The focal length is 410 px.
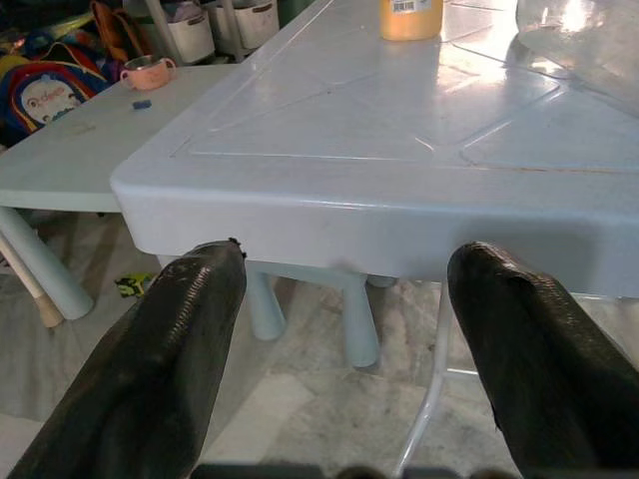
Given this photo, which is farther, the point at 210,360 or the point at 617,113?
the point at 617,113

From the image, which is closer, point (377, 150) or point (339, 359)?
point (377, 150)

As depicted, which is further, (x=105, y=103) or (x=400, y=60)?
(x=105, y=103)

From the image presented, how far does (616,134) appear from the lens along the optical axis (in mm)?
185

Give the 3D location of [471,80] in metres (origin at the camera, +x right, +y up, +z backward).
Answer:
(0.092, 0.098, -0.254)

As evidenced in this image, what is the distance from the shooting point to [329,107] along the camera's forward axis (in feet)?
0.81

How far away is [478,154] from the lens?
182mm

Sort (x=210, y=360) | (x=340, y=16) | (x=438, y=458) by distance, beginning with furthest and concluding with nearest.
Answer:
(x=438, y=458) > (x=340, y=16) > (x=210, y=360)

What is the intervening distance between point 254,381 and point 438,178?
85.9 centimetres

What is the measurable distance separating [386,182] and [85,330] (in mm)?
1144

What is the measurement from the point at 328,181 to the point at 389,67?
0.16m

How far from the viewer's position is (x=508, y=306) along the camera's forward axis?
7.4 centimetres

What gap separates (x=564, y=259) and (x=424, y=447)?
2.510 feet

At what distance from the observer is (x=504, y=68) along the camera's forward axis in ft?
0.86

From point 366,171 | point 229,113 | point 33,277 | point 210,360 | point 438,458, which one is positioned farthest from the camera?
point 33,277

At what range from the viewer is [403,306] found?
1033 mm

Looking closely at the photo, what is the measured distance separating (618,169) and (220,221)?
0.17 metres

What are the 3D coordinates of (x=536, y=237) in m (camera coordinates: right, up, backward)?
(0.078, 0.000, -0.150)

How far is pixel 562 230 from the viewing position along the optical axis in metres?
0.15

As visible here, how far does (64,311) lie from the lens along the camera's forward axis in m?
1.08

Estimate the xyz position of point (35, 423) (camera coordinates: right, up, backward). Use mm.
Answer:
(-629, -408, -890)

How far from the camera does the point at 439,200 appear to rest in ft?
0.52

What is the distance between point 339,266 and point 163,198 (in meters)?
0.09
